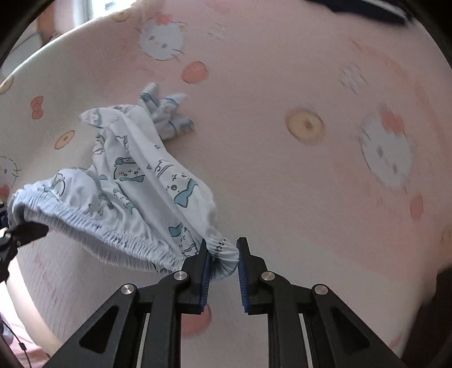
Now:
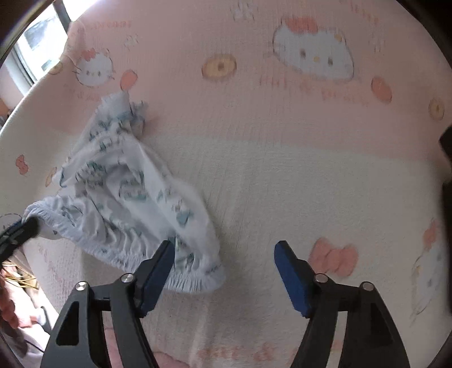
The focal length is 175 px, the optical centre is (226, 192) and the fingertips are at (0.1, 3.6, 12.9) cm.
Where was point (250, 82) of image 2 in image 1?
[329, 161]
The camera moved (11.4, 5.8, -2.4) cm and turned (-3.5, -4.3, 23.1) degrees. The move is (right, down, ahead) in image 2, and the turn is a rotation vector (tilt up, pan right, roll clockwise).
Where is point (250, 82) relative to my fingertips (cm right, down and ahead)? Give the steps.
Match in image 1: (329, 161)
Lens distortion: too large to triangulate
Depth by eye: about 26.2 cm
Right of the camera: about 4.3 cm
Down from the camera: about -19.4 cm
Offset = (right, down, depth) - fingertips = (4.3, -19.4, 26.2) - (0.1, 3.6, 12.9) = (4.2, -23.0, 13.3) cm
Between the fingers? no
